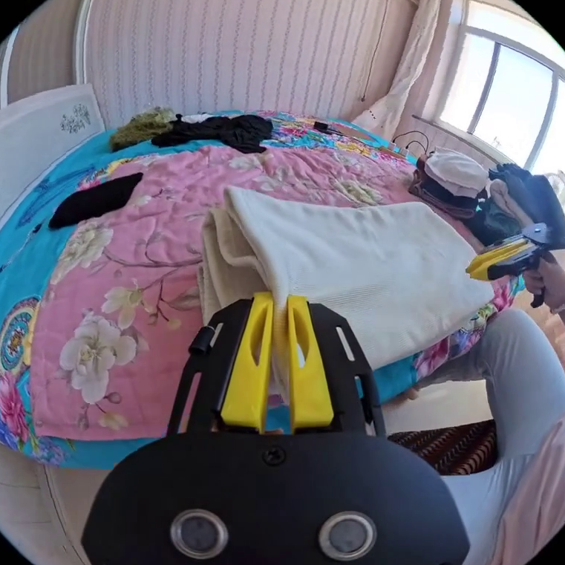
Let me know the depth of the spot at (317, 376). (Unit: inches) 2.8 inches or so.
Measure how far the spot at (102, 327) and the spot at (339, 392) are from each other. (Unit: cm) About 32.0 centimetres.
